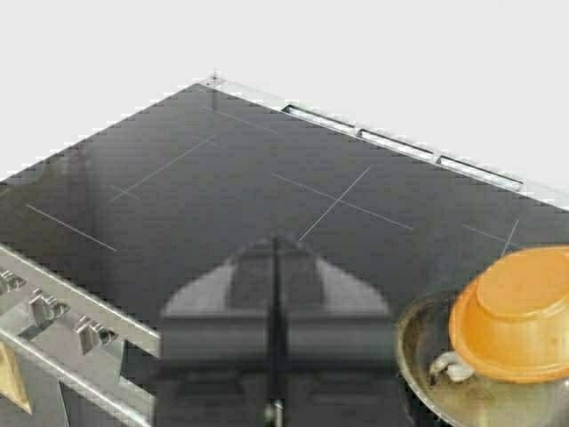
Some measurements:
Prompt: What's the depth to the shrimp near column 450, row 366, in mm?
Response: The camera is 574 millimeters from the shrimp near column 450, row 366.

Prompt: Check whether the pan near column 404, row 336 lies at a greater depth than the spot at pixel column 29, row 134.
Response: No.

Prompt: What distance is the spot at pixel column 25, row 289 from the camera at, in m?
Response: 0.693 meters or so.

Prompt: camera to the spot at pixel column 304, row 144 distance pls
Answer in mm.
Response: Approximately 906 millimeters.

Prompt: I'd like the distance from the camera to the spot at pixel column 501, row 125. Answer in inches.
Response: About 34.0 inches.

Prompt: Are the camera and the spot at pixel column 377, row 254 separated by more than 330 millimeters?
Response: Yes.

